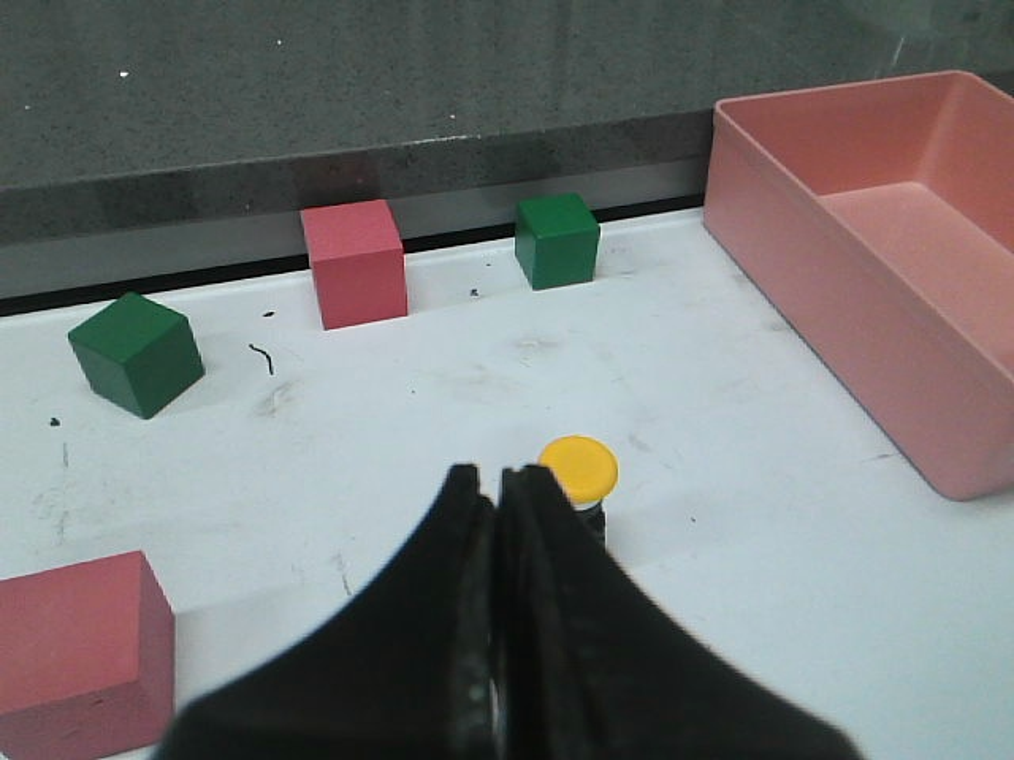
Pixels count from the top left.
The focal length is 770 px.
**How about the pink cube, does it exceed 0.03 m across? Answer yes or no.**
Yes.

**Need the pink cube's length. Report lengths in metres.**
0.085

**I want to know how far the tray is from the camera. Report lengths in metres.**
0.442

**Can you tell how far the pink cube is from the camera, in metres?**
0.508

